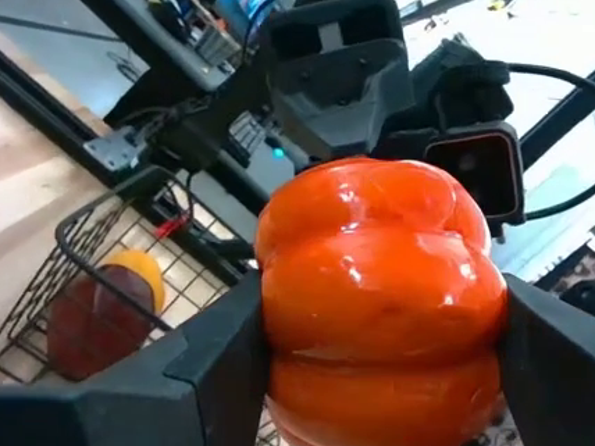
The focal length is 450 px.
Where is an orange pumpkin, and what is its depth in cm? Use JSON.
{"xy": [384, 286], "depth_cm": 8.1}
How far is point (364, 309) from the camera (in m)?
0.080
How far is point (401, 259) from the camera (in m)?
0.084
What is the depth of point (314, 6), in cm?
18.8
